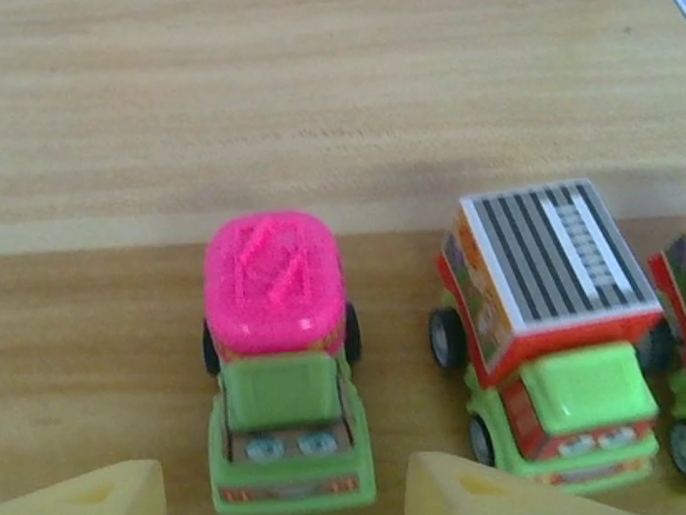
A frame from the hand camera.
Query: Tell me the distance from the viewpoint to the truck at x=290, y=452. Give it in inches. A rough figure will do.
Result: 4 in or so.
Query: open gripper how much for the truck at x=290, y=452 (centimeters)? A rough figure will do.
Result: Best guess: 3 cm.
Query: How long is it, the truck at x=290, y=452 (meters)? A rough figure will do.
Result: 0.05 m, roughly.
